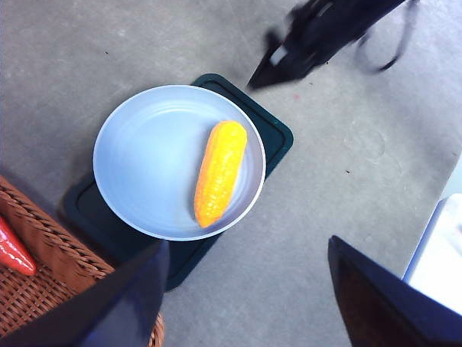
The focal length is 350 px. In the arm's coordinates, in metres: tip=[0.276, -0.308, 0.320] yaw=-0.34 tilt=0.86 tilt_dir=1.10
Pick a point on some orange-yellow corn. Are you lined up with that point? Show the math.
Orange-yellow corn: pixel (219, 171)
Spot straight below the gripper: (212, 318)
Gap right in the picture ≈ -0.001 m
Gap up in the picture ≈ 0.155 m
Picture right, in the arm's axes = (cos(yaw), sin(yaw)) = (cos(-0.34), sin(-0.34)) = (0.943, -0.333)
Picture up, in the arm's axes = (-sin(yaw), cos(yaw)) = (0.333, 0.943)
Move = gap right × picture right + gap up × picture up = -0.001 × (0.943, -0.333) + 0.155 × (0.333, 0.943) = (0.051, 0.146) m
Goal = tip + move = (0.276, -0.308) + (0.051, 0.146) = (0.327, -0.162) m
Distance to move = √(0.051² + 0.146²) = 0.155 m
Lined up (within 0.02 m)? 0.155 ≥ 0.02, so no
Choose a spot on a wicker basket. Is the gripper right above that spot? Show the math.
Wicker basket: pixel (37, 286)
Spot straight below the gripper: (212, 318)
Gap right in the picture ≈ -0.179 m
Gap up in the picture ≈ 0.027 m
Picture right, in the arm's axes = (cos(yaw), sin(yaw)) = (cos(-0.34), sin(-0.34)) = (0.943, -0.333)
Picture up, in the arm's axes = (-sin(yaw), cos(yaw)) = (0.333, 0.943)
Move = gap right × picture right + gap up × picture up = -0.179 × (0.943, -0.333) + 0.027 × (0.333, 0.943) = (-0.160, 0.085) m
Goal = tip + move = (0.276, -0.308) + (-0.160, 0.085) = (0.116, -0.223) m
Distance to move = √((-0.160)² + 0.085²) = 0.181 m
Lined up (within 0.02 m)? 0.181 ≥ 0.02, so no
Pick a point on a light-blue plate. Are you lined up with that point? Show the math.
Light-blue plate: pixel (145, 155)
Spot straight below the gripper: (212, 318)
Gap right in the picture ≈ -0.094 m
Gap up in the picture ≈ 0.186 m
Picture right, in the arm's axes = (cos(yaw), sin(yaw)) = (cos(-0.34), sin(-0.34)) = (0.943, -0.333)
Picture up, in the arm's axes = (-sin(yaw), cos(yaw)) = (0.333, 0.943)
Move = gap right × picture right + gap up × picture up = -0.094 × (0.943, -0.333) + 0.186 × (0.333, 0.943) = (-0.027, 0.207) m
Goal = tip + move = (0.276, -0.308) + (-0.027, 0.207) = (0.249, -0.101) m
Distance to move = √((-0.027)² + 0.207²) = 0.209 m
Lined up (within 0.02 m)? 0.209 ≥ 0.02, so no
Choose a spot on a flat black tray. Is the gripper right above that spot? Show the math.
Flat black tray: pixel (271, 126)
Spot straight below the gripper: (212, 318)
Gap right in the picture ≈ 0.072 m
Gap up in the picture ≈ 0.250 m
Picture right, in the arm's axes = (cos(yaw), sin(yaw)) = (cos(-0.34), sin(-0.34)) = (0.943, -0.333)
Picture up, in the arm's axes = (-sin(yaw), cos(yaw)) = (0.333, 0.943)
Move = gap right × picture right + gap up × picture up = 0.072 × (0.943, -0.333) + 0.250 × (0.333, 0.943) = (0.151, 0.212) m
Goal = tip + move = (0.276, -0.308) + (0.151, 0.212) = (0.427, -0.096) m
Distance to move = √(0.151² + 0.212²) = 0.260 m
Lined up (within 0.02 m)? 0.260 ≥ 0.02, so no
